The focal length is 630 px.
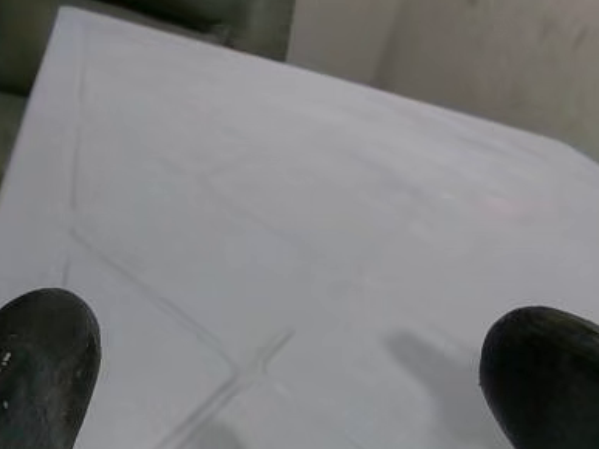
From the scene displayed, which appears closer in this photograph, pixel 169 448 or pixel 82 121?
pixel 169 448

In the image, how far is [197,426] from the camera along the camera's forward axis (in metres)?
0.189

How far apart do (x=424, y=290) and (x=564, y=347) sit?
0.260 m

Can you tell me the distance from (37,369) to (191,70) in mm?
613

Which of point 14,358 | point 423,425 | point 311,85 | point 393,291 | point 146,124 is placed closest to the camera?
point 14,358

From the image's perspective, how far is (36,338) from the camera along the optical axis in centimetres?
7.8

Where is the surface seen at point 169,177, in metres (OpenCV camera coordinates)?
(-0.077, -0.028, 0.371)

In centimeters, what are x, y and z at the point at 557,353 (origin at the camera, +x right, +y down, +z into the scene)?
(3.5, 1.7, 8.6)

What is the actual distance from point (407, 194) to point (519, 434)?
417 mm

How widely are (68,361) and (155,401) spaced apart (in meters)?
0.116

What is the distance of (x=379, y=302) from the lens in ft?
1.018

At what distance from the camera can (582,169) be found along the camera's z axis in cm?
85.7

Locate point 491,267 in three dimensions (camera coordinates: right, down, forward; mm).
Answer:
(123, 28, 414)

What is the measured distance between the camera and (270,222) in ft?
1.176

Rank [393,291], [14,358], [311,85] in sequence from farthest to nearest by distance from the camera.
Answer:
[311,85], [393,291], [14,358]

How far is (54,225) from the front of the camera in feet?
0.895

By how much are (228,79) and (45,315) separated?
609mm

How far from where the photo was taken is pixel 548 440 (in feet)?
0.280

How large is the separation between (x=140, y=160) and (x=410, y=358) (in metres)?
0.205

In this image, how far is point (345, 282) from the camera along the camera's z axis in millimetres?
320

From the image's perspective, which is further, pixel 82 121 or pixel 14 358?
pixel 82 121

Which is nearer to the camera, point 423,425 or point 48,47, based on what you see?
point 423,425

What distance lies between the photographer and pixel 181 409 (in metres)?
0.194
